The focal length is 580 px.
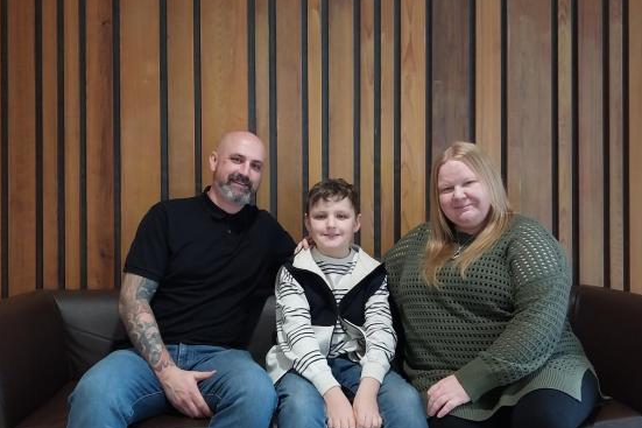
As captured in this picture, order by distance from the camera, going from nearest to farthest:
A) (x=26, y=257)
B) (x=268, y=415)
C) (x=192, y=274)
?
(x=268, y=415) → (x=192, y=274) → (x=26, y=257)

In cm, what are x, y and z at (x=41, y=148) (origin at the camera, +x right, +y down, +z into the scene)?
(-132, -31, 274)

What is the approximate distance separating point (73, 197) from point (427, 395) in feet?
6.02

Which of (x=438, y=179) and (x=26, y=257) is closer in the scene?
(x=438, y=179)

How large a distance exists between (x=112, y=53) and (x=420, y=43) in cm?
145

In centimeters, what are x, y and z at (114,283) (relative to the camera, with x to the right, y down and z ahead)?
(-97, 33, 273)

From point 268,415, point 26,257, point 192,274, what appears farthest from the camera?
point 26,257

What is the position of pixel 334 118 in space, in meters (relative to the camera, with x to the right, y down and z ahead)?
(0.07, -0.45, 2.80)

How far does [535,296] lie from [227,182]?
1.20 meters

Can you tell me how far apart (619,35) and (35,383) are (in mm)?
2996

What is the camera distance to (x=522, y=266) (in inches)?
76.3

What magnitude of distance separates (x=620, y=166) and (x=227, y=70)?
6.39ft

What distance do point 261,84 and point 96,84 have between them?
77 cm

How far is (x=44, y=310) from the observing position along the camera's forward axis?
2.35 metres

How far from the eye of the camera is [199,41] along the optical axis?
2.77 m

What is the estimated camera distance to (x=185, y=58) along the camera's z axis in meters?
2.75

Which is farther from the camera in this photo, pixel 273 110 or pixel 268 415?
pixel 273 110

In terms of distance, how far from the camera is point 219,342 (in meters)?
2.24

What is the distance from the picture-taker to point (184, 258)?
226cm

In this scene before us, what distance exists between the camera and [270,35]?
2795 millimetres

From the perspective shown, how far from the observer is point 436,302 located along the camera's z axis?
2.04m

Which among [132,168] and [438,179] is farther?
[132,168]

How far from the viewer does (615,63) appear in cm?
287
